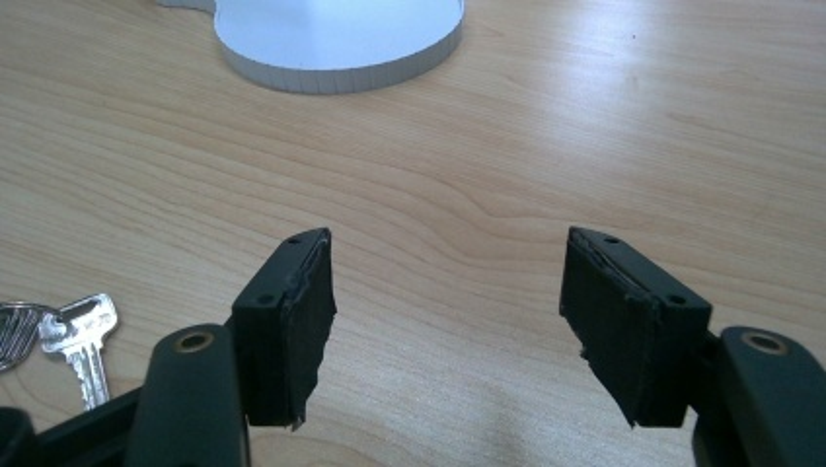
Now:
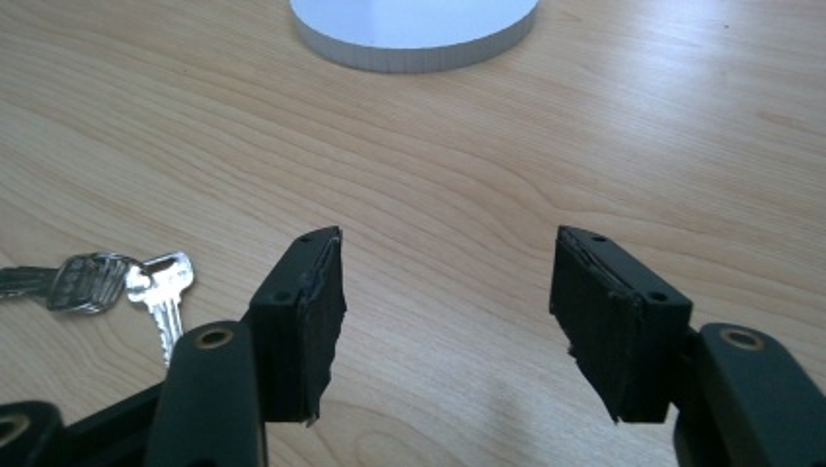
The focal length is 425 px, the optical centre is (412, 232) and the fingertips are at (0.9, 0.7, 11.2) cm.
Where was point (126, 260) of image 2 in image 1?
[39, 308]
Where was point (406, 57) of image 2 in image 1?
[336, 78]
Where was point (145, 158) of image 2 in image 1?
[60, 197]
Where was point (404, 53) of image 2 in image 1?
[333, 74]
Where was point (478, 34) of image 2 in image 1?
[406, 51]
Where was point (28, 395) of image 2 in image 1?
out of view
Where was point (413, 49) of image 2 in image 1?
[343, 70]
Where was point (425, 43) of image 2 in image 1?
[354, 63]
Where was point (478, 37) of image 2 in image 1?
[406, 55]
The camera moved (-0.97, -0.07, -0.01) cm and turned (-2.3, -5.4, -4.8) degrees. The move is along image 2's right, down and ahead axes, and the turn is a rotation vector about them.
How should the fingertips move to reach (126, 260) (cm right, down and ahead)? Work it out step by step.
Same point in image 1: (39, 308)
Lens distortion: small
Without the rotation = (39, 308) rotated by (2.3, 5.4, 4.8) degrees = (102, 258)
Parallax in x = 102 - 126 = -24 px
Pixels from centre = 102 - 412 = -310 px
Depth = (focal length * move right - pixels from centre * move ahead) / parallax = (425 * (-0.97) - (-310) * (-0.01)) / (-24) = (-412.25 - 3.1) / (-24) = -415.35 / (-24) = 17.3 cm
Right of the camera ≈ -11.8 cm
Down from the camera ≈ 1.1 cm
From the fingertips = (right, down, depth) - fingertips = (-11.8, 1.1, 17.3) - (0.9, 0.7, 11.2) = (-12.7, 0.4, 6.1) cm
Is that point where the fingertips would close? no
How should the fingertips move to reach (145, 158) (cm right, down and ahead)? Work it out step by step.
Same point in image 1: (60, 197)
Lens distortion: small
Without the rotation = (60, 197) rotated by (2.3, 5.4, 4.8) degrees = (126, 157)
Parallax in x = 126 - 145 = -19 px
Pixels from centre = 126 - 412 = -286 px
Depth = (focal length * move right - pixels from centre * move ahead) / parallax = (425 * (-0.97) - (-286) * (-0.01)) / (-19) = (-412.25 - 2.86) / (-19) = -415.11 / (-19) = 21.8 cm
Right of the camera = (x - centre x) * depth / focal length = (145 - 412) * 21.8 / 425 = -13.7 cm
Down from the camera = (y - centre y) * depth / focal length = (158 - 232) * 21.8 / 425 = -3.8 cm
From the fingertips = (right, down, depth) - fingertips = (-13.7, -3.8, 21.8) - (0.9, 0.7, 11.2) = (-14.6, -4.5, 10.6) cm
Is that point where the fingertips would close? no
